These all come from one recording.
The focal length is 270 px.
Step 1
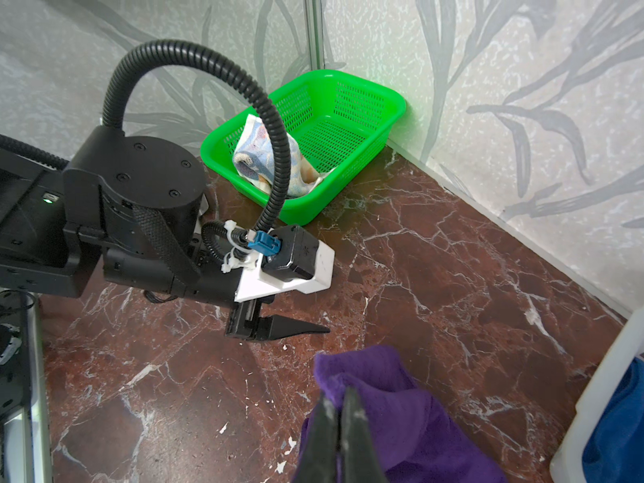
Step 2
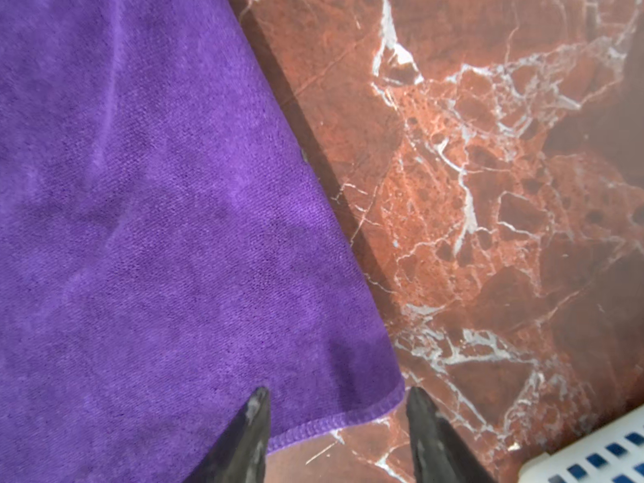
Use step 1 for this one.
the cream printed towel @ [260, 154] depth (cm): 40.9
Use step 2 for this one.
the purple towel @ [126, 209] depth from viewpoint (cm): 12.4
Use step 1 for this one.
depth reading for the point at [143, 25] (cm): 53.7
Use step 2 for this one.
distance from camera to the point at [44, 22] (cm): 11.9
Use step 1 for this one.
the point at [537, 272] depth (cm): 42.3
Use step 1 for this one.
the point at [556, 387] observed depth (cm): 33.3
